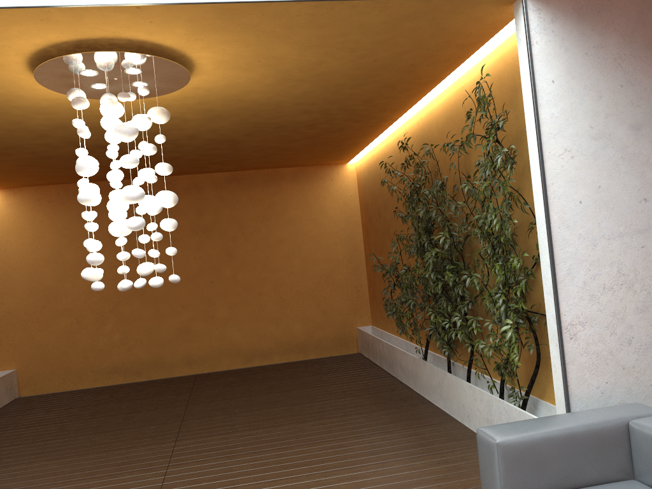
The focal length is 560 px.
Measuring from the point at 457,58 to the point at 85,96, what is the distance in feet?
8.95

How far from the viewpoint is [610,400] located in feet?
10.9

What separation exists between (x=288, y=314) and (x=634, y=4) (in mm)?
6364

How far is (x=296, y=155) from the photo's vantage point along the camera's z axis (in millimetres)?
7802

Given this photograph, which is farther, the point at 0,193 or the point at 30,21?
the point at 0,193

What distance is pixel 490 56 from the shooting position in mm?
4305

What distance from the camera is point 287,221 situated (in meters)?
8.78

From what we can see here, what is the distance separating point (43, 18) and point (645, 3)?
351 cm

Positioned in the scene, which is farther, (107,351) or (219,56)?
(107,351)

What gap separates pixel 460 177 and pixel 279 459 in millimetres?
2847

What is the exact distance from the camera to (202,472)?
436cm

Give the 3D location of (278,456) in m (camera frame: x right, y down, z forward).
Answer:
(-0.38, 1.71, 4.53)

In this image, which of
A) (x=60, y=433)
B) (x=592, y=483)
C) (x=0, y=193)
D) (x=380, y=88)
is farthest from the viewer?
(x=0, y=193)

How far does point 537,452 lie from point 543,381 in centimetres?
149

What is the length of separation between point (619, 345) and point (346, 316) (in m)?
5.74

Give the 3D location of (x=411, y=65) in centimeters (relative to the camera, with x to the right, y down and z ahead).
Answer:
(67, -140, 443)

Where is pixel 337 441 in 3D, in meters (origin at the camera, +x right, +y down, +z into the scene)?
(0.10, 1.66, 4.76)

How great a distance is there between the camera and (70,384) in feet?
26.8

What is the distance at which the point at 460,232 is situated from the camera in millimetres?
4825

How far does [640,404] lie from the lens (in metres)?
2.90

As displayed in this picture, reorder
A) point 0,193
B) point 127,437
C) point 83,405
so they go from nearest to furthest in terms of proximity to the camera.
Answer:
point 127,437, point 83,405, point 0,193

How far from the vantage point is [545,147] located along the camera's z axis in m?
3.32

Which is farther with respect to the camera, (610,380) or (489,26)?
(489,26)
